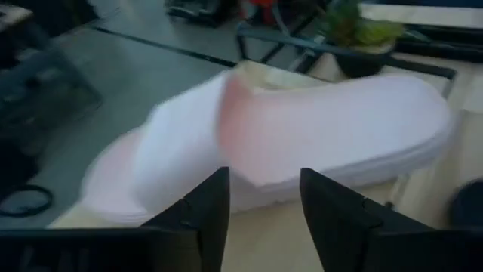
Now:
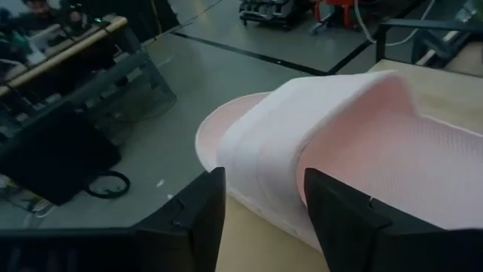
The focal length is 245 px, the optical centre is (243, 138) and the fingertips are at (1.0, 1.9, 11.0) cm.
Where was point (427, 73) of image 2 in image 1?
[267, 68]
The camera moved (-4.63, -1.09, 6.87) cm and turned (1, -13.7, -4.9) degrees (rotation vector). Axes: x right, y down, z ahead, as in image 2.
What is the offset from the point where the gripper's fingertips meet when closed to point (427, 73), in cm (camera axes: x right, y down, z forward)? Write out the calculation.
Same point in image 1: (267, 68)
Lens distortion: small
Without the rotation = (267, 68) rotated by (-1, 13.7, 4.9) degrees = (335, 74)
Shift in x = 335 - 427 = -92 px
Pixels from centre = 335 - 243 = 92 px
Depth = (focal length × move right - pixels from centre × move ahead) / shift = (245 × (-4.63) - 92 × 6.87) / (-92) = (-1134.35 - 632.04) / (-92) = -1766.39 / (-92) = 19.2 cm
Right of the camera ≈ 14.7 cm
Down from the camera ≈ -5.1 cm
Offset = (right, down, depth) - fingertips = (14.7, -5.1, 19.2) - (1.0, 1.9, 11.0) = (13.7, -7.0, 8.2) cm
Between the fingers? no
